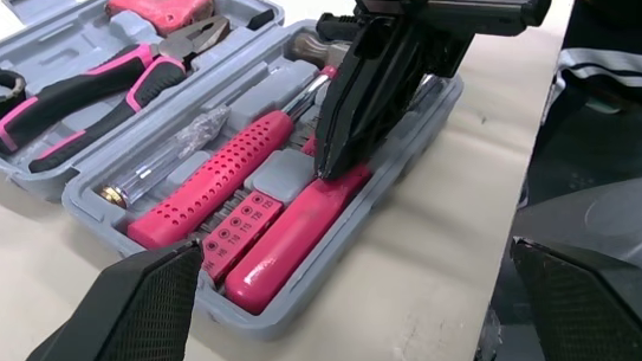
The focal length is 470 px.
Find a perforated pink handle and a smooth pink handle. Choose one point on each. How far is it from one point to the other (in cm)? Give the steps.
Perforated pink handle: at (173, 219), depth ~ 19.6 cm
Smooth pink handle: at (265, 270), depth ~ 17.9 cm
Gap in the image plane ~ 4.5 cm
Depth gap = 19.6 - 17.9 = 1.7 cm
Distance = sqrt(gap in the image plane**2 + depth gap**2) = sqrt(4.5**2 + 1.7**2) = 4.8 cm
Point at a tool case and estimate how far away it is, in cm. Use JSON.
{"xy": [70, 36], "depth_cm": 28.6}
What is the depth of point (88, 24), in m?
0.295
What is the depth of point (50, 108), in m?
0.238
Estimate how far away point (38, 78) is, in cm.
26.2
